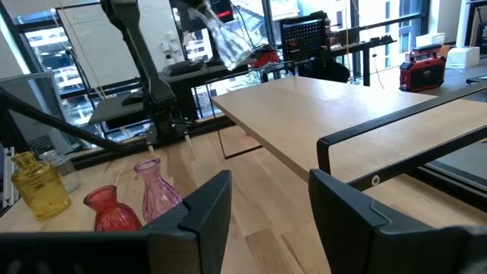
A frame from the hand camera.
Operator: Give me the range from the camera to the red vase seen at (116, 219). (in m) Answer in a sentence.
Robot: From where the picture was taken, the red vase seen at (116, 219) is about 0.295 metres away.
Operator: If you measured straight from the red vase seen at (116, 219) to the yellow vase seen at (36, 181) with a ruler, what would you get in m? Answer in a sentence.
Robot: The actual distance between the red vase seen at (116, 219) and the yellow vase seen at (36, 181) is close to 0.286 metres.
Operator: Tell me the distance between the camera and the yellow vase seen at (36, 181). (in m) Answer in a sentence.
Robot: Measured from the camera, the yellow vase seen at (36, 181) is 0.455 metres away.
